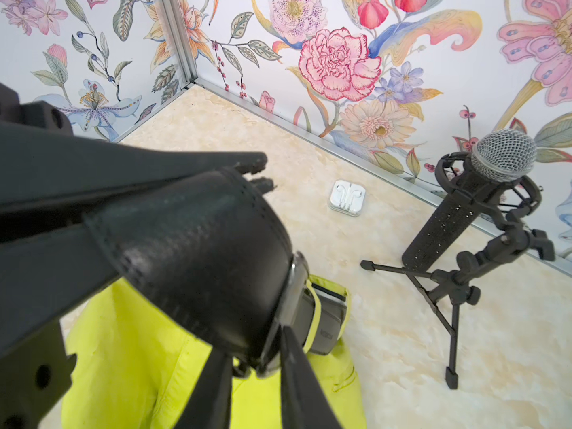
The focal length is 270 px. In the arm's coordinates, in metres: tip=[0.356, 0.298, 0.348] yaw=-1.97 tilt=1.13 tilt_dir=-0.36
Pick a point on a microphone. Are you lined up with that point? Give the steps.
Microphone: pixel (500, 160)
Spot straight below the gripper: (257, 346)
Offset right in the picture ≈ 0.236 m
Offset up in the picture ≈ 0.174 m
Picture right, in the arm's axes = (cos(yaw), sin(yaw)) = (cos(-1.97), sin(-1.97)) = (-0.389, -0.921)
Picture up, in the arm's axes = (-sin(yaw), cos(yaw)) = (0.921, -0.389)
Move = offset right × picture right + offset up × picture up = 0.236 × (-0.389, -0.921) + 0.174 × (0.921, -0.389) = (0.068, -0.285) m
Target = tip + move = (0.356, 0.298) + (0.068, -0.285) = (0.424, 0.013) m
Distance to move = √(0.068² + (-0.285)²) = 0.293 m
Lined up (within 0.02 m)? 0.293 ≥ 0.02, so no
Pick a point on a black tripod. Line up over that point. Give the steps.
Black tripod: pixel (505, 247)
Spot straight below the gripper: (257, 346)
Offset right in the picture ≈ 0.222 m
Offset up in the picture ≈ 0.101 m
Picture right, in the arm's axes = (cos(yaw), sin(yaw)) = (cos(-1.97), sin(-1.97)) = (-0.389, -0.921)
Picture up, in the arm's axes = (-sin(yaw), cos(yaw)) = (0.921, -0.389)
Move = offset right × picture right + offset up × picture up = 0.222 × (-0.389, -0.921) + 0.101 × (0.921, -0.389) = (0.007, -0.244) m
Target = tip + move = (0.356, 0.298) + (0.007, -0.244) = (0.363, 0.054) m
Distance to move = √(0.007² + (-0.244)²) = 0.244 m
Lined up to begin with (within 0.02 m)? 0.244 ≥ 0.02, so no
